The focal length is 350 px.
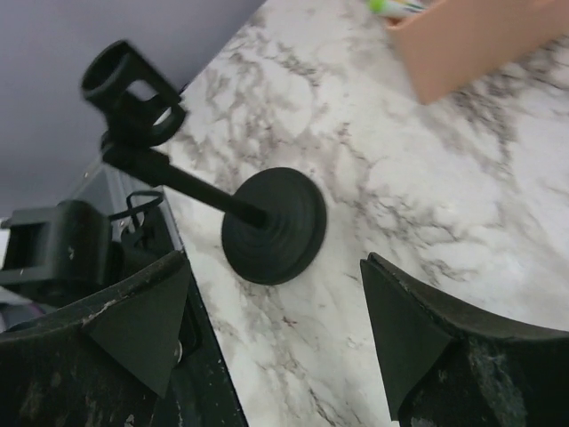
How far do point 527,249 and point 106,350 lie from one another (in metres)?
0.241

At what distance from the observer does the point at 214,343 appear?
33.1 centimetres

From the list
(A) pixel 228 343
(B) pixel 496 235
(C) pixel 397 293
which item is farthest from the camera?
(A) pixel 228 343

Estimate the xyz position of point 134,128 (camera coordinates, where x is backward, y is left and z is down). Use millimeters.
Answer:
(-192, 85, -49)

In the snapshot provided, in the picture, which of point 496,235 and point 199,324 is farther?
point 199,324

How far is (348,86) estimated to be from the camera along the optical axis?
1.110 feet

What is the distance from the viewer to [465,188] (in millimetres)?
252

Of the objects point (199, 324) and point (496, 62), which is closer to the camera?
point (496, 62)

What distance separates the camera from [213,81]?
0.465m

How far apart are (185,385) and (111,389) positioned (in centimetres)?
27.9

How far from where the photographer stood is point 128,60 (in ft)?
0.555

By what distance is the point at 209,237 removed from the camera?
37.7 cm

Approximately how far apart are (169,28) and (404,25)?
1.247ft

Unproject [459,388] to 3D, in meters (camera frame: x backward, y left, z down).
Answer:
(-0.065, -0.032, 0.032)

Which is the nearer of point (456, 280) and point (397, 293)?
point (397, 293)

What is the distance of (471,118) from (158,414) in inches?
15.11

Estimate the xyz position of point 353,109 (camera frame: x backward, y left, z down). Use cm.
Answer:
(-32.7, -6.2, -10.0)

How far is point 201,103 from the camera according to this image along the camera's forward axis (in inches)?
18.27

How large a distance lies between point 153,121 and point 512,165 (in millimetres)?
237

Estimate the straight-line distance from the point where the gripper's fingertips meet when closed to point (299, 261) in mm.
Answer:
147

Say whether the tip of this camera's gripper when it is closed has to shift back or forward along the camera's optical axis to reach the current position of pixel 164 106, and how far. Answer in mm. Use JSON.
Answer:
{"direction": "forward", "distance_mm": 46}

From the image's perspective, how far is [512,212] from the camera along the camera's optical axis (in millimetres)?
231

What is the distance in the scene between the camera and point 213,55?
532 mm

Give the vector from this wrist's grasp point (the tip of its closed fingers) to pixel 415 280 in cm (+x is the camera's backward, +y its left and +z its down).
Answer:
(4.2, -4.5, 0.0)

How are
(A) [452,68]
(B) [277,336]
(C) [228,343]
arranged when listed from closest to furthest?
(A) [452,68], (B) [277,336], (C) [228,343]

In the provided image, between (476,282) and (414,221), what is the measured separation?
0.061m

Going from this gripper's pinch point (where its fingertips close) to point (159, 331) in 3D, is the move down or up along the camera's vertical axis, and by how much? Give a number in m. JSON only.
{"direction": "down", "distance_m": 0.019}
